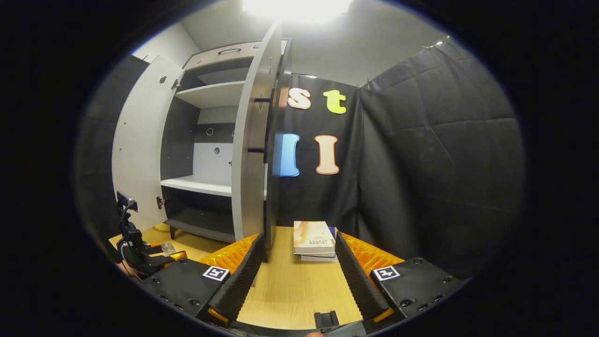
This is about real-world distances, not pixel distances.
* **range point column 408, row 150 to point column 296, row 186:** 743 mm
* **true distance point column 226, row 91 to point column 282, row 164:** 571 mm
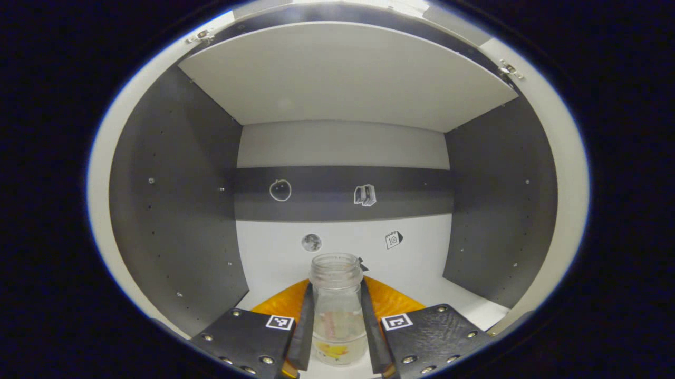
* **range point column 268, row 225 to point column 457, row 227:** 448 mm
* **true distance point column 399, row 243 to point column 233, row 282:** 384 mm
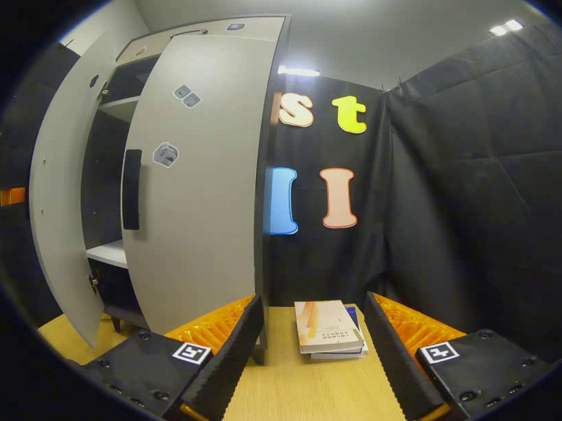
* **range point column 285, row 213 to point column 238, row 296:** 490 mm
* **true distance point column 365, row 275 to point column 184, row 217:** 932 mm
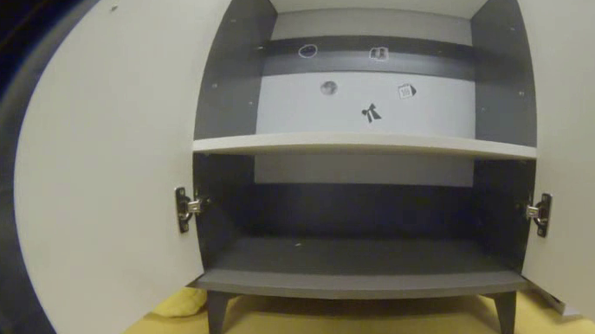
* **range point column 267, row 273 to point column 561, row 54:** 552 mm
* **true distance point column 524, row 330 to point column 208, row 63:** 755 mm
